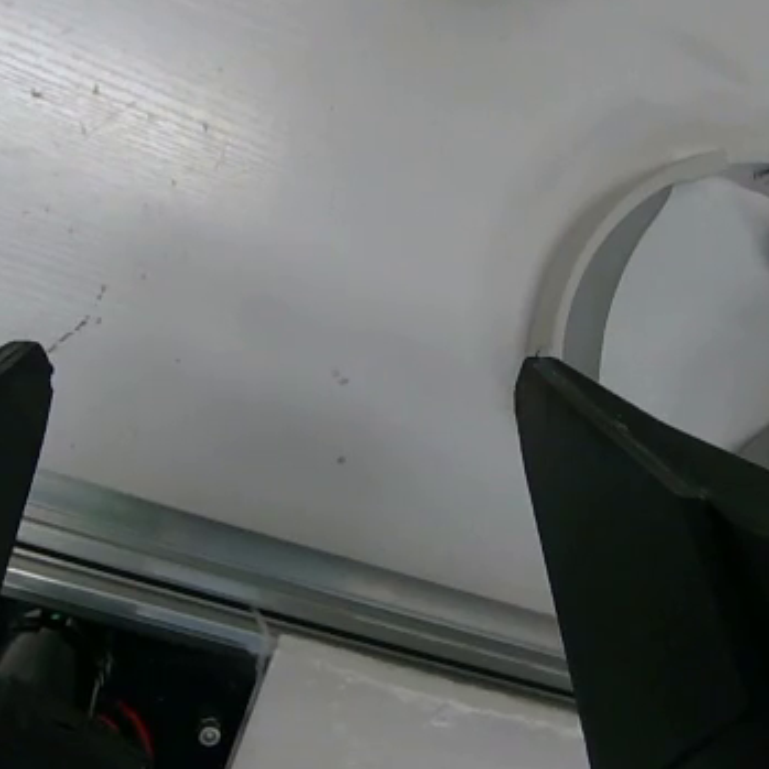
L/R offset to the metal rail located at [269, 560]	16 mm left
